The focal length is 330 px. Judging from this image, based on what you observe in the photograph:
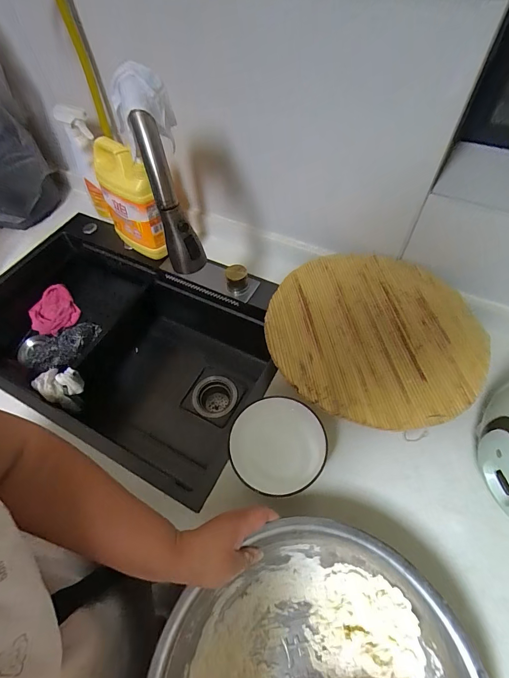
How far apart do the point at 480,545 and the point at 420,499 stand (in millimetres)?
87

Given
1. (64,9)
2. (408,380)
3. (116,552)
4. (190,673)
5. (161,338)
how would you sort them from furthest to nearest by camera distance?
(161,338), (64,9), (408,380), (190,673), (116,552)

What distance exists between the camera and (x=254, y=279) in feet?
2.392

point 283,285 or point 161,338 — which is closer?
point 283,285

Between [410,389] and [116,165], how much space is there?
2.246 ft

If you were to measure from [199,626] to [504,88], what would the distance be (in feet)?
3.022

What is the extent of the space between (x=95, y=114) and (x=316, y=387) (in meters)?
0.755

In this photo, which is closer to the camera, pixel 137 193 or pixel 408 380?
pixel 408 380

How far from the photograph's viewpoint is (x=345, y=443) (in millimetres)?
521

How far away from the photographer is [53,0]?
56.9cm

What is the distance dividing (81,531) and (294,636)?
288 mm

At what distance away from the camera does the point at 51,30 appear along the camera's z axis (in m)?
0.635

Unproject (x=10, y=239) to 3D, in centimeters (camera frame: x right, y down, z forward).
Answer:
(-67.2, -27.5, 91.9)

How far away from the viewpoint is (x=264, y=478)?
49.5 centimetres

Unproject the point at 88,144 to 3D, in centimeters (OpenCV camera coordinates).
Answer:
(-36.4, -42.8, 73.3)

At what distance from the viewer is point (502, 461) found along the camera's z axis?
41.1cm

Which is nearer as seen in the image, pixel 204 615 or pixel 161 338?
pixel 204 615

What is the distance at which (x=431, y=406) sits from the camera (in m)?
0.468

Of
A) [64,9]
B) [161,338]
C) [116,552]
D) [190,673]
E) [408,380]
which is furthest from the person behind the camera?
[161,338]

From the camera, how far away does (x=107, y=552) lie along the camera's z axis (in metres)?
0.336

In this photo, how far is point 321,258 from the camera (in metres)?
0.658

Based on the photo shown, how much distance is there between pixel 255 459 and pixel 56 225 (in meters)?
0.838

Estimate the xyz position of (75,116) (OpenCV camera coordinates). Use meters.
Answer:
(-0.382, -0.476, 0.714)
